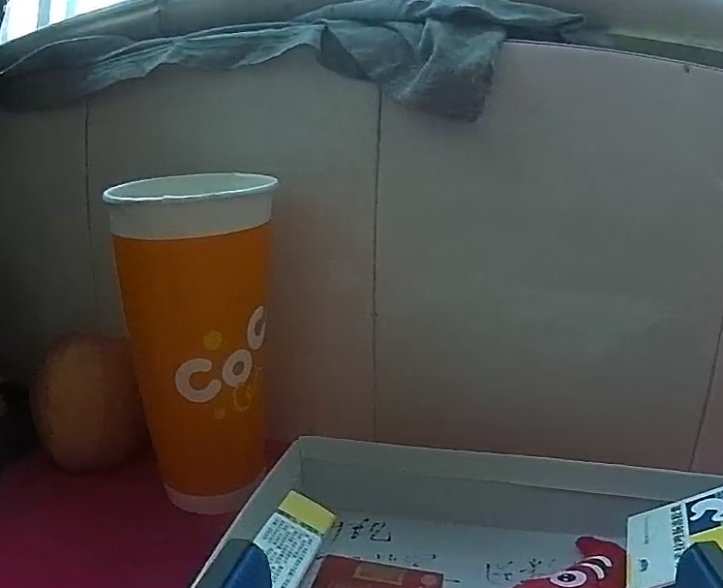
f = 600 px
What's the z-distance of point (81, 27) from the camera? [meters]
The depth is 0.349 meters.
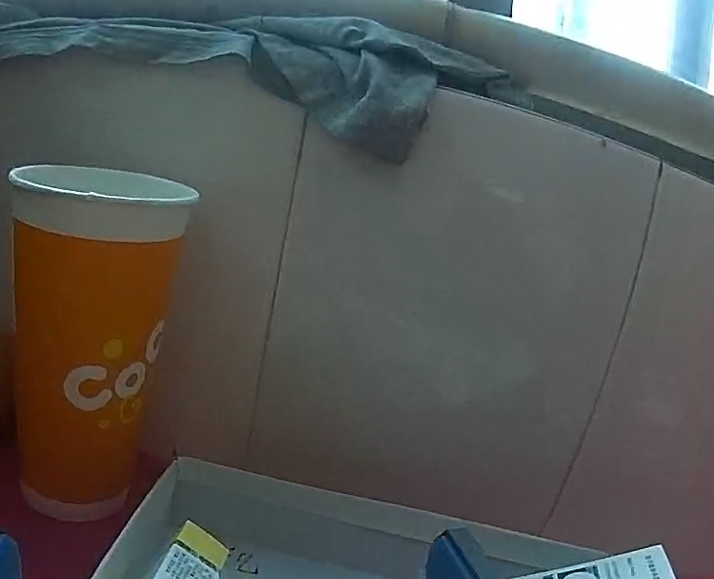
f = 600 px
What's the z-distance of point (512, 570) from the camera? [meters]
The depth is 0.287 meters.
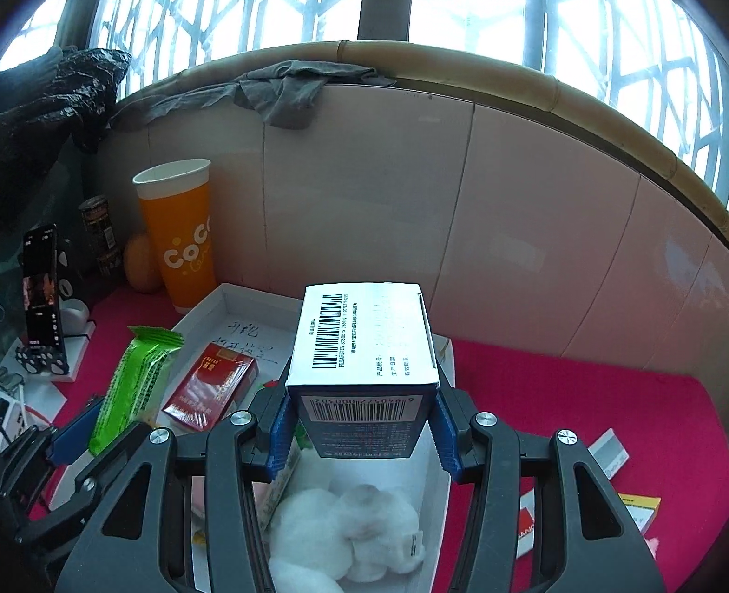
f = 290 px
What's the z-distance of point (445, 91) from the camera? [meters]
The depth is 0.212 meters.
